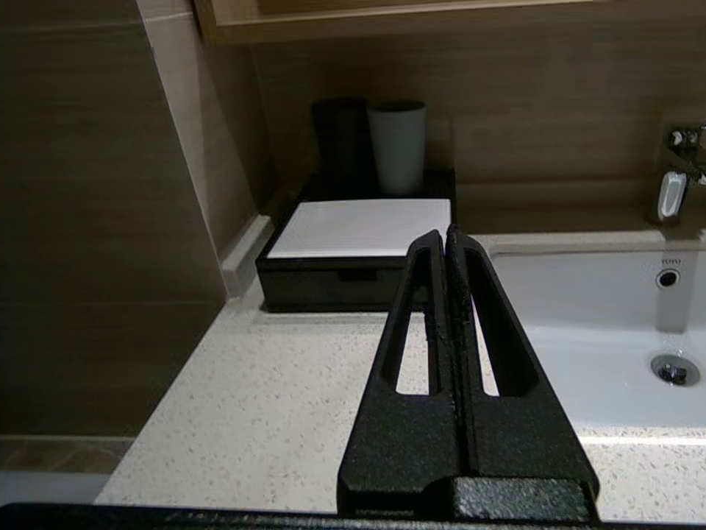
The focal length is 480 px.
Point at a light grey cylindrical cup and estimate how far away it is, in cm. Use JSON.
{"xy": [396, 116], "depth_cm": 57.3}
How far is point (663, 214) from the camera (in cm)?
64.1
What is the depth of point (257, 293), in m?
0.571
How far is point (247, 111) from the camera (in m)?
0.632
